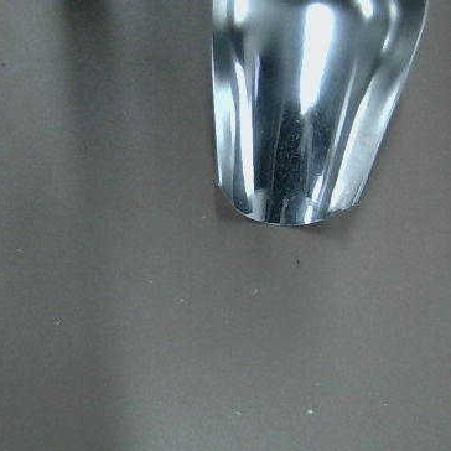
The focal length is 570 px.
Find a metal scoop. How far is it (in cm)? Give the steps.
Pixel: (309, 73)
Edges: (214, 112), (392, 112)
Apparent size = 392 - 214 = 178 px
Real size ≈ 8.4 cm
Distance from the camera = focal length · real size / apparent size = 570 · 8.4 / 178 = 26.9 cm
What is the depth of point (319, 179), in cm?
28.4
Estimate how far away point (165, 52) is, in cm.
30.1
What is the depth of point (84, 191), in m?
0.304
